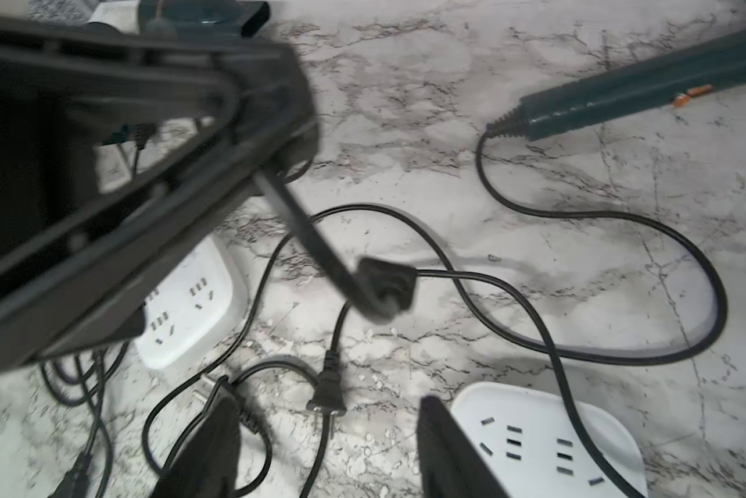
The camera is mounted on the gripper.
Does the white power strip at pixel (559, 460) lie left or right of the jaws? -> Right
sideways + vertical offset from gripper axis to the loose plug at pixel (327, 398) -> Left by 0.003m / down by 0.154m
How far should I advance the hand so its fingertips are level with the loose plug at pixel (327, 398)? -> Around 0.128m
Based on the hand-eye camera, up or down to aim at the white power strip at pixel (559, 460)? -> Down
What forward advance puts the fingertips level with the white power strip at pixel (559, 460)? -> Around 0.071m
